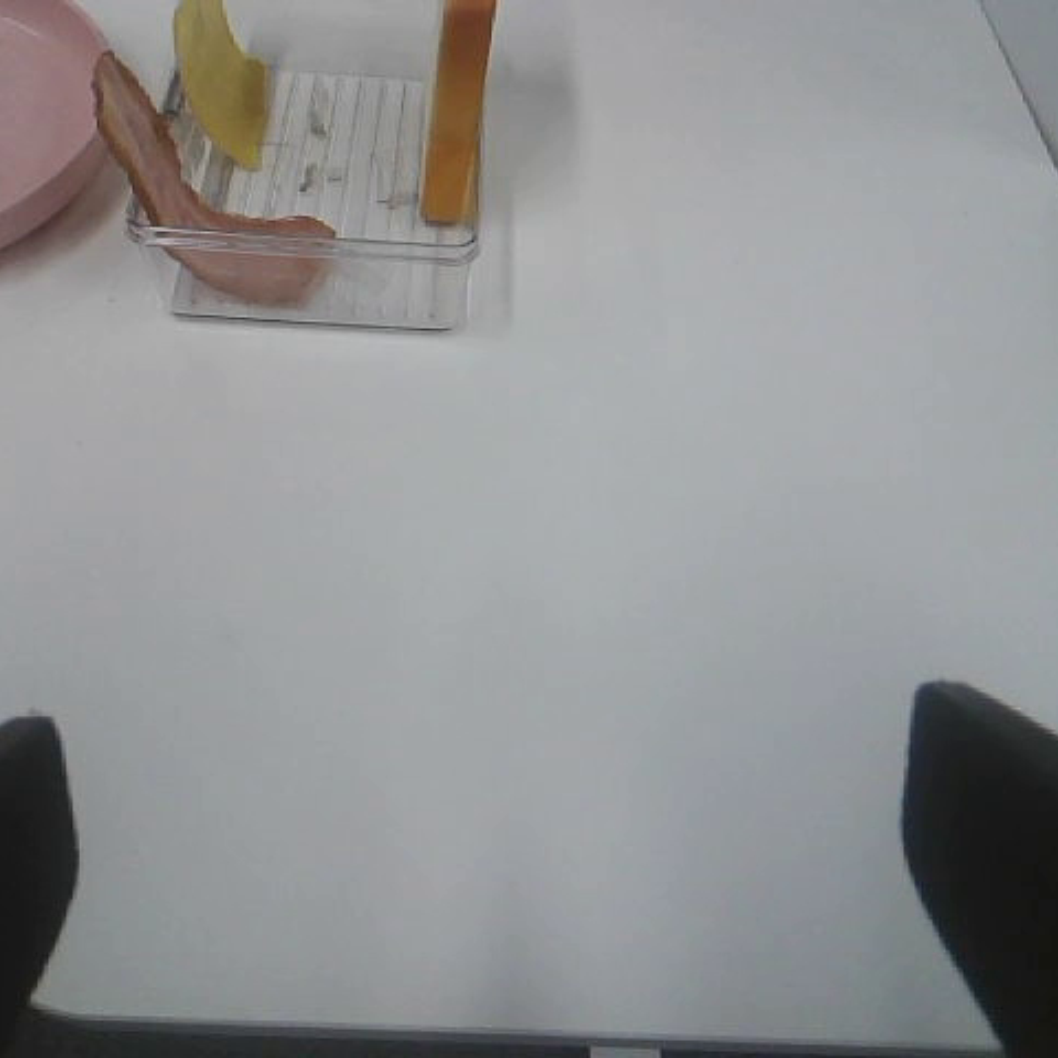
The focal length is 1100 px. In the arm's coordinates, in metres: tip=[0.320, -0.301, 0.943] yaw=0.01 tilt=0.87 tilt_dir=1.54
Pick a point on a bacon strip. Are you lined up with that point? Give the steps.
Bacon strip: pixel (133, 131)
Spot straight below the gripper: (415, 974)
Error right in the image ≈ -0.111 m
Error up in the image ≈ 0.284 m
Image right, in the arm's axes = (cos(yaw), sin(yaw)) = (cos(0.01), sin(0.01)) = (1.000, 0.010)
Image up, in the arm's axes = (-sin(yaw), cos(yaw)) = (-0.010, 1.000)
Move = error right × image right + error up × image up = -0.111 × (1.000, 0.010) + 0.284 × (-0.010, 1.000) = (-0.114, 0.283) m
New position = tip + move = (0.320, -0.301) + (-0.114, 0.283) = (0.206, -0.018) m
Length of the move = √((-0.114)² + 0.283²) = 0.305 m
Lined up (within 0.02 m)? 0.305 ≥ 0.02, so no
